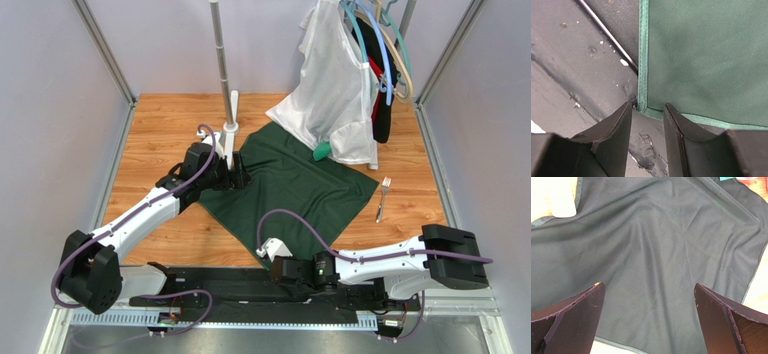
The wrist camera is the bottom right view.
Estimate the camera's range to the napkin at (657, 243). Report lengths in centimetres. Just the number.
29.4
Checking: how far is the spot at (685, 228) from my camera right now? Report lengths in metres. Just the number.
0.318
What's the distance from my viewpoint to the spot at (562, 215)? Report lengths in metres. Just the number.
0.213
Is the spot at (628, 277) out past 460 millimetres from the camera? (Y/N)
N
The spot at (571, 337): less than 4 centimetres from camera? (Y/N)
N
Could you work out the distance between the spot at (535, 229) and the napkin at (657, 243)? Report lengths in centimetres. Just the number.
18.7
